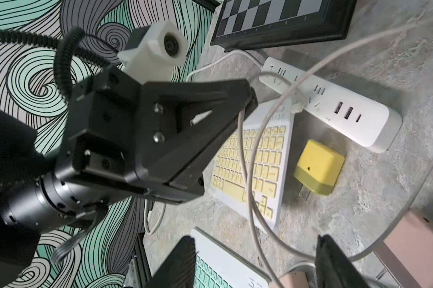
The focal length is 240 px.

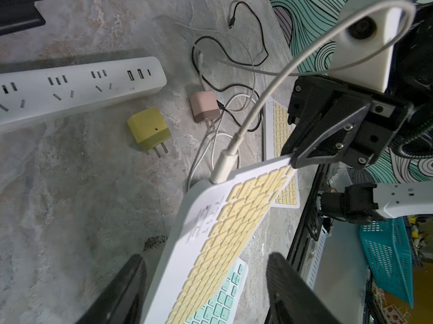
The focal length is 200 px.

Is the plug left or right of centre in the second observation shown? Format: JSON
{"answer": "left"}
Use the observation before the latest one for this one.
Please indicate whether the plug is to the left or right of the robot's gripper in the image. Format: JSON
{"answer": "right"}
